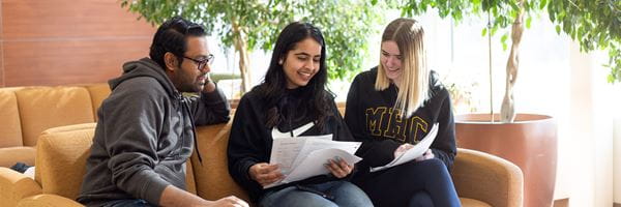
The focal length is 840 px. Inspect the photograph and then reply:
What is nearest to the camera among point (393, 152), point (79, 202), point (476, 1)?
point (79, 202)

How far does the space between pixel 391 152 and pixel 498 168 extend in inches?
15.9

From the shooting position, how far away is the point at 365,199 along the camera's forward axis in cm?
290

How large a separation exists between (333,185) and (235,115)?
428 mm

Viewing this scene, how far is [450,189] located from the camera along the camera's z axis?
2.89 metres

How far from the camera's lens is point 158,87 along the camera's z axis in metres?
2.56

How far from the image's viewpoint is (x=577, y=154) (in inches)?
184

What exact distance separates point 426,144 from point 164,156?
91cm

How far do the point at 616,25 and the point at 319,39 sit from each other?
1.33 m

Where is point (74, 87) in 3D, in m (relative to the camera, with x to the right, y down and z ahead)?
(-1.48, -0.10, 5.27)

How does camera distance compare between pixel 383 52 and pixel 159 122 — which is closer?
pixel 159 122

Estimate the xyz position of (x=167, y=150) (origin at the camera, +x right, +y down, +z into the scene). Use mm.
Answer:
(-444, 146, 2607)

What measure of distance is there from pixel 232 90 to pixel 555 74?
7.37 ft

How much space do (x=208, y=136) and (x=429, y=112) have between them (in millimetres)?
844

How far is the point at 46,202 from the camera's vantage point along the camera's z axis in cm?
251

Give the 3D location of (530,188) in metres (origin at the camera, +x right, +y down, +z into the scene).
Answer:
(1.02, 0.40, 3.92)

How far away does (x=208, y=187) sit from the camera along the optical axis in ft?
9.70

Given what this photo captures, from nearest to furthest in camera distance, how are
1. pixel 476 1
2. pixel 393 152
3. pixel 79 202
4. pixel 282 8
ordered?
pixel 79 202 → pixel 393 152 → pixel 476 1 → pixel 282 8

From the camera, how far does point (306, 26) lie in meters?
3.01

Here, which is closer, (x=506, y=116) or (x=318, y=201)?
(x=318, y=201)

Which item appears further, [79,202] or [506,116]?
[506,116]

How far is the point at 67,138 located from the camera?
2654mm

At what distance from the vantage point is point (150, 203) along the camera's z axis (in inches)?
95.9
